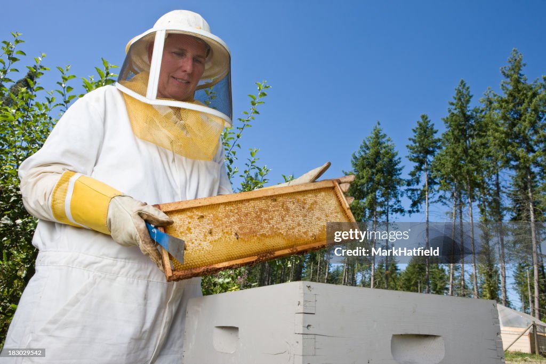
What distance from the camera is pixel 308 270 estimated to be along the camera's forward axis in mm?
39000

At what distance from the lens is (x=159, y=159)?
1.82 m

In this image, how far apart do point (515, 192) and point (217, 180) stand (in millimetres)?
29481

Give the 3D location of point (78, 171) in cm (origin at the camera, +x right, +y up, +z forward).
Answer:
(-81, 4, 162)

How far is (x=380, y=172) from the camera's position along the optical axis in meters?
33.8

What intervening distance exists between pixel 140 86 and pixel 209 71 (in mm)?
480

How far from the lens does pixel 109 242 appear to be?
1.54m

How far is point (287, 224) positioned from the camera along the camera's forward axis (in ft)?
5.74

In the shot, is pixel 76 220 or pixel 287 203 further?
pixel 287 203

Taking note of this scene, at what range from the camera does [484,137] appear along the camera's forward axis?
2920cm

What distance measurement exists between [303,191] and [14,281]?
2921mm

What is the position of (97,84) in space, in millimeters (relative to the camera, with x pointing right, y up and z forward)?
(-1433, 800, 3193)

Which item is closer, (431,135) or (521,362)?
(521,362)

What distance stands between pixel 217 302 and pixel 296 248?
40cm

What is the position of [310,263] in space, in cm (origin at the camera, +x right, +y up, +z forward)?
(340, -746, 3581)

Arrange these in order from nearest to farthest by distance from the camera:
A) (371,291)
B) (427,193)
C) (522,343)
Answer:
1. (371,291)
2. (522,343)
3. (427,193)

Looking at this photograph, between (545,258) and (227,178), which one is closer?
(227,178)

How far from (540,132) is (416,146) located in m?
9.79

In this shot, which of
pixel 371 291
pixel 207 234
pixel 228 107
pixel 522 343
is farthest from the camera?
pixel 522 343

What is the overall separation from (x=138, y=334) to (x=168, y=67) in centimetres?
121

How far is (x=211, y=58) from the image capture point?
86.0 inches

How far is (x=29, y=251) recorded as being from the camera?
3.16 m

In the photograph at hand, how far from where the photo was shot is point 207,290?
3531mm
